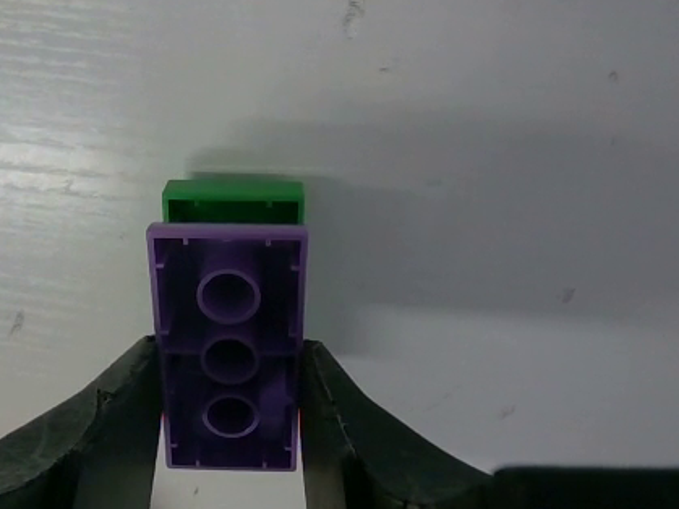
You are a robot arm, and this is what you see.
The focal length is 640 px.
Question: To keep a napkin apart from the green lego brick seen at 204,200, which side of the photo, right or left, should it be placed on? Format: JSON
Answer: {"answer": "right"}

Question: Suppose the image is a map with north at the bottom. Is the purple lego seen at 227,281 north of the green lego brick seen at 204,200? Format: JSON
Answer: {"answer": "yes"}

